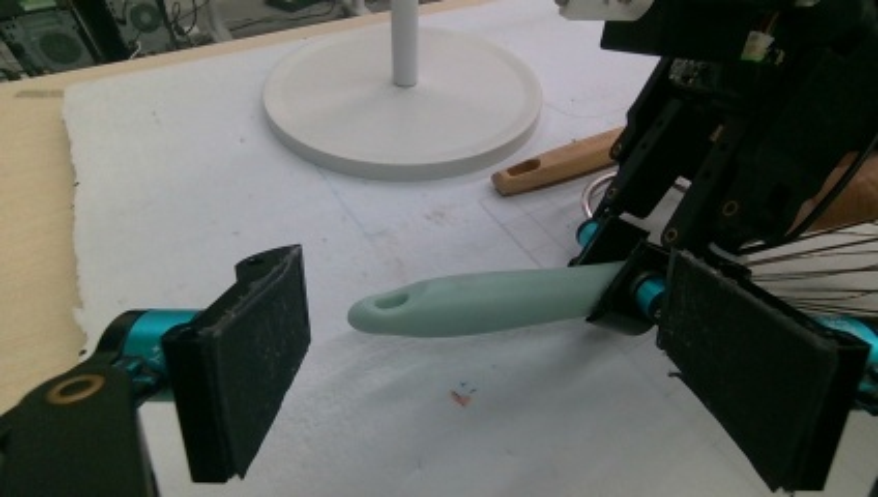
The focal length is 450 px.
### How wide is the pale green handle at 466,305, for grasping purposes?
0.9 in

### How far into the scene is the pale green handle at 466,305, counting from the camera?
6.9 in

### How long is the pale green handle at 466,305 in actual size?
4.1 in

